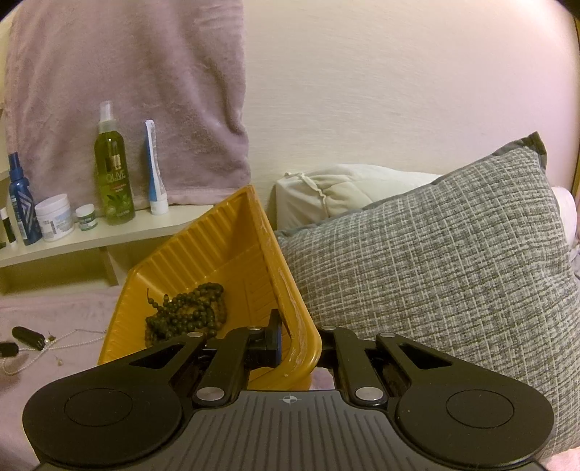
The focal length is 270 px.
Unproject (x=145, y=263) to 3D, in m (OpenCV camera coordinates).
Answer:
(-0.188, 0.016, 0.321)

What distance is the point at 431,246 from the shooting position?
0.235 meters

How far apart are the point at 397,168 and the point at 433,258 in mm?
367

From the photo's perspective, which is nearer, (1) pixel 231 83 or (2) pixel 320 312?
(2) pixel 320 312

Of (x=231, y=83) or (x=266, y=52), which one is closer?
(x=231, y=83)

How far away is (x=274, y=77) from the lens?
0.382 metres

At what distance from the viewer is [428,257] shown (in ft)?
0.764

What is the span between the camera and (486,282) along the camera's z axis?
0.193 metres

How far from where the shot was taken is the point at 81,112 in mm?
272

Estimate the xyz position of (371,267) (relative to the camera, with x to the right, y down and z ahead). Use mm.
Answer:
(82, 17, 267)

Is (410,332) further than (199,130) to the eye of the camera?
No

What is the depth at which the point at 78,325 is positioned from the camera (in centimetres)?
27.6

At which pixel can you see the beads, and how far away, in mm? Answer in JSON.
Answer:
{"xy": [189, 312], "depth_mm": 279}

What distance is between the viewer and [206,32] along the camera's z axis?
27.7 centimetres

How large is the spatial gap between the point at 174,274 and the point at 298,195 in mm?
217

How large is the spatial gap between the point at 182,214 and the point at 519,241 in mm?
406

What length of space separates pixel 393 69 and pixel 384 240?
39.5cm

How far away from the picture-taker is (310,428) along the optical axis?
0.152 feet
